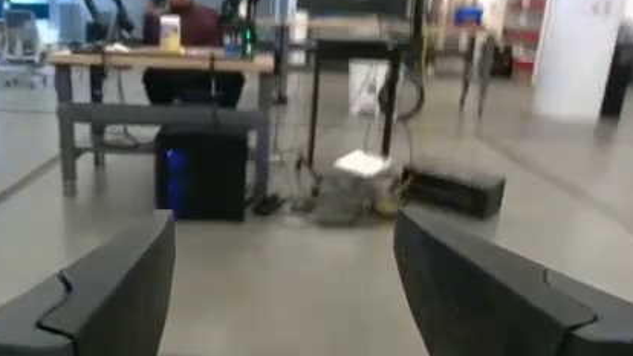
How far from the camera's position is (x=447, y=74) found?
6604mm

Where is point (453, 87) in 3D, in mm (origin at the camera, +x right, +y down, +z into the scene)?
(1752, -1185, 6741)

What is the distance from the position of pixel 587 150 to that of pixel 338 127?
2.12 m

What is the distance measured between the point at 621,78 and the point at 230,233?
16.365ft

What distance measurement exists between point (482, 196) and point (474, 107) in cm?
307.8

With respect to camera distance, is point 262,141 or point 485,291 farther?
point 262,141

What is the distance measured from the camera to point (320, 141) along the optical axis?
4141 mm

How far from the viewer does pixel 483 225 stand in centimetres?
289.1

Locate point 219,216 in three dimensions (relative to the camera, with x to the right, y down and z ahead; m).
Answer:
(-0.543, 0.210, 2.738)

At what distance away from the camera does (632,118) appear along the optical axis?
6055 mm

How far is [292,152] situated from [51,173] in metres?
1.73

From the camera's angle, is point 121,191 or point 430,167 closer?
point 121,191

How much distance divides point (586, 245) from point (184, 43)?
2.59 metres

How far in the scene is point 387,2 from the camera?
2.93 metres

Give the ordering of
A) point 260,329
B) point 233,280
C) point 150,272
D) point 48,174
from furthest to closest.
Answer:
point 48,174 > point 233,280 > point 260,329 > point 150,272

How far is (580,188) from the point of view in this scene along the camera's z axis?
3642 millimetres

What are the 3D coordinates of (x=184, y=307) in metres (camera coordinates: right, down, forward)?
(-0.528, 0.515, 1.955)

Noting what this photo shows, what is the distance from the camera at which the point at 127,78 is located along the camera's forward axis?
3.01 metres

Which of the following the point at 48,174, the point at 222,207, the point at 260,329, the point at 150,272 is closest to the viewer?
the point at 150,272

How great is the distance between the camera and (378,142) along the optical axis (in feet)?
13.97

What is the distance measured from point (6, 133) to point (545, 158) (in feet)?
14.54

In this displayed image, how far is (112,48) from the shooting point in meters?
2.77

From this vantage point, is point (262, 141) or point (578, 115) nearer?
point (262, 141)
